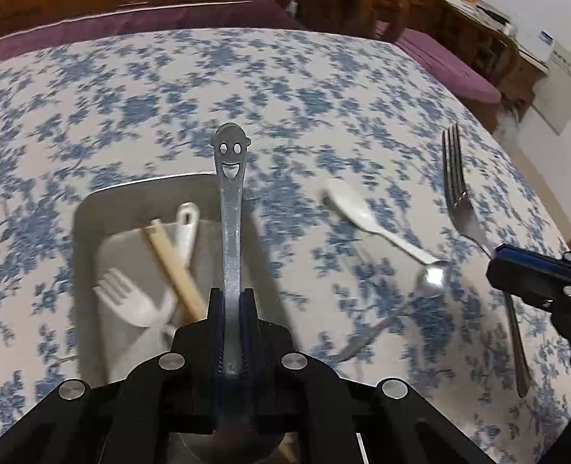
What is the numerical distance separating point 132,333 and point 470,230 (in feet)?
0.719

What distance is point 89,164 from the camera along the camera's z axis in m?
0.274

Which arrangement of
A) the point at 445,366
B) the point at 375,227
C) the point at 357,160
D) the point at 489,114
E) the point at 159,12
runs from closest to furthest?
the point at 445,366 < the point at 375,227 < the point at 357,160 < the point at 159,12 < the point at 489,114

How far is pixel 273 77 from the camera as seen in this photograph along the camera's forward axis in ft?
1.423

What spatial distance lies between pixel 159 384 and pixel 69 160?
0.300 meters

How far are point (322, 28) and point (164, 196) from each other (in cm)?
85.2

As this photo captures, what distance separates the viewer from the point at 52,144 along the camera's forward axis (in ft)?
0.913

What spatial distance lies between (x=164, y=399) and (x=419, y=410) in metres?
0.062

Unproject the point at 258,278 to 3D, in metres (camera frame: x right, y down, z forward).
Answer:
(-0.018, 0.032, 0.224)

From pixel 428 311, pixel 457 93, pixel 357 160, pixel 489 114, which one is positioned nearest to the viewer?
pixel 428 311

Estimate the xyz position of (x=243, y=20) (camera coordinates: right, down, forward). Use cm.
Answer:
(-11.0, -67.0, 86.1)

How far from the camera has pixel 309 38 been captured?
56.5 cm

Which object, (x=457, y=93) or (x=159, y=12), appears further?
(x=457, y=93)

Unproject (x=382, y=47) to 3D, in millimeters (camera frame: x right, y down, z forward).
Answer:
(241, -417, 636)

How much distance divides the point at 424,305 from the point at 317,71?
1.279 feet

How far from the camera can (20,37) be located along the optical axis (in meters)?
0.642

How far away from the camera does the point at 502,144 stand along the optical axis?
1.491 meters

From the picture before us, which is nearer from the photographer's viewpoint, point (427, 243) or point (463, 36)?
point (427, 243)

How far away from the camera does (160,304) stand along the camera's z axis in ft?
0.703

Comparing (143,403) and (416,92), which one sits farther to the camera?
(416,92)

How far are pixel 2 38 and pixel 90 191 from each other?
1.079 meters

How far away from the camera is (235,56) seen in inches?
17.88

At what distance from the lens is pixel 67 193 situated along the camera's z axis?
24.9 cm
